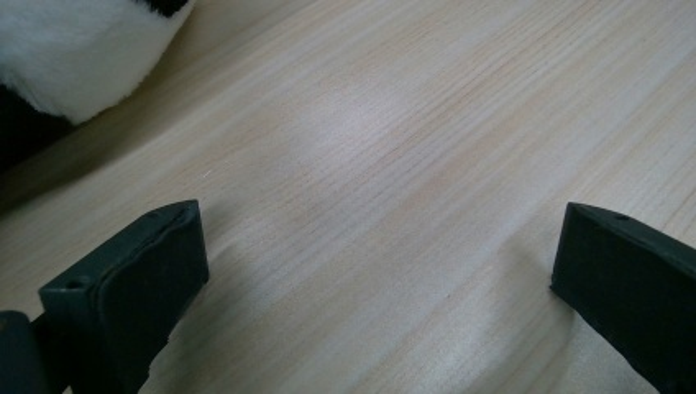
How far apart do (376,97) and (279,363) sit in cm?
8.9

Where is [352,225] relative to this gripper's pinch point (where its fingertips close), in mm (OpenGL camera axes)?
(-8, -1, 8)

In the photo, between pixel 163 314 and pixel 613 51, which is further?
pixel 613 51

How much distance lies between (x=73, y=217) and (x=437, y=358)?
112mm

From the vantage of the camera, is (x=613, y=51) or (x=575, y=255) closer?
(x=575, y=255)

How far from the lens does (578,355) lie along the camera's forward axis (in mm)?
90

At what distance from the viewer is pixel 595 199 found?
10.9 centimetres

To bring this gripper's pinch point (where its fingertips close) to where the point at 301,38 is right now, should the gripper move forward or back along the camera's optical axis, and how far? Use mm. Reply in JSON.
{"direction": "forward", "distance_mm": 24}

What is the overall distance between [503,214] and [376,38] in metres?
0.082

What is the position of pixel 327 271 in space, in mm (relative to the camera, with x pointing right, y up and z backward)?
(-6, -21, -99)

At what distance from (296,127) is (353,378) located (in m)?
0.078

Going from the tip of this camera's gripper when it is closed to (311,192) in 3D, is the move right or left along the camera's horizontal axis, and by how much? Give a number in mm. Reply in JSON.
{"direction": "left", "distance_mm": 21}

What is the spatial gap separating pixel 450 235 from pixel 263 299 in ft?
0.183

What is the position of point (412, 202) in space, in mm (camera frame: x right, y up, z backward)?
(20, -2, -108)

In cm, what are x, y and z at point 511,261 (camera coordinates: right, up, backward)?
(4.6, -1.8, -10.0)

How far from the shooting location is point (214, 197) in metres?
0.109

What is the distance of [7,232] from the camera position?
0.340 feet

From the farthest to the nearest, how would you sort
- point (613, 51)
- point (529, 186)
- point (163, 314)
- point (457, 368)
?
point (613, 51)
point (529, 186)
point (457, 368)
point (163, 314)

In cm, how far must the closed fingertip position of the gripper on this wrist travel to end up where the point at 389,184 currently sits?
1.2

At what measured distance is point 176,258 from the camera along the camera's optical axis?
72 millimetres

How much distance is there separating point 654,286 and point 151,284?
0.091 metres

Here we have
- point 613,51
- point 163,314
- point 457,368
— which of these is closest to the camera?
point 163,314

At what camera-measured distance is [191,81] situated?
0.128m

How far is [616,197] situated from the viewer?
109 millimetres

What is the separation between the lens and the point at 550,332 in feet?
0.303

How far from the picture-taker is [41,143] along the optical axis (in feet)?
0.383
